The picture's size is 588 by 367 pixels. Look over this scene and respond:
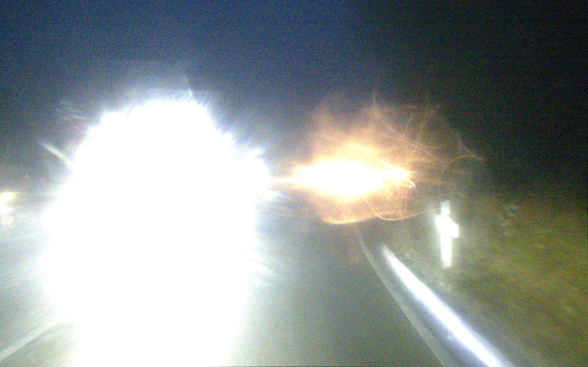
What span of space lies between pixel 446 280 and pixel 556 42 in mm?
7931

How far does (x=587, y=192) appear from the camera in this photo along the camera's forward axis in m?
15.0

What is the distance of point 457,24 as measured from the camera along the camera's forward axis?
85.3ft

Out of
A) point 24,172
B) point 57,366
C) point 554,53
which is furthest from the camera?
point 554,53

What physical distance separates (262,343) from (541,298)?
11.1 ft

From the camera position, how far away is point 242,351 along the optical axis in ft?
28.9

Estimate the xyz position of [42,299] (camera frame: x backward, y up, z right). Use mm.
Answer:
(-11942, -1357, -2838)

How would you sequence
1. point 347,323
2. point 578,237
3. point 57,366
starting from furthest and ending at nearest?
point 578,237 → point 347,323 → point 57,366

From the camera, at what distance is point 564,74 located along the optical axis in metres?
17.9

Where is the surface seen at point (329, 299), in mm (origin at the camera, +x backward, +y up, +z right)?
(-12491, -1416, 443)

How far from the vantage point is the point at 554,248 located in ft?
43.5

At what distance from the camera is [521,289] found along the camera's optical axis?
1207 cm

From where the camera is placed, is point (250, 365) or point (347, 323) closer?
point (250, 365)

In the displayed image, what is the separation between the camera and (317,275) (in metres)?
14.9

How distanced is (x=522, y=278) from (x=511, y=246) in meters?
1.88

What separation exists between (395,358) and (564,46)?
13.0 meters

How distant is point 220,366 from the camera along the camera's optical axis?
818cm

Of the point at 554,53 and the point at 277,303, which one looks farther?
the point at 554,53

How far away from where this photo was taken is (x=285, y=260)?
56.4 feet

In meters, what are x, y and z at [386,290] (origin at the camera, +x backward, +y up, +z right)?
(-13.44, -1.41, 1.22)

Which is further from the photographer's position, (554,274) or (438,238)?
(438,238)

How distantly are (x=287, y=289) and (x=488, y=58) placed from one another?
12.0m

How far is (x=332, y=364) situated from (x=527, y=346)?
1579 millimetres
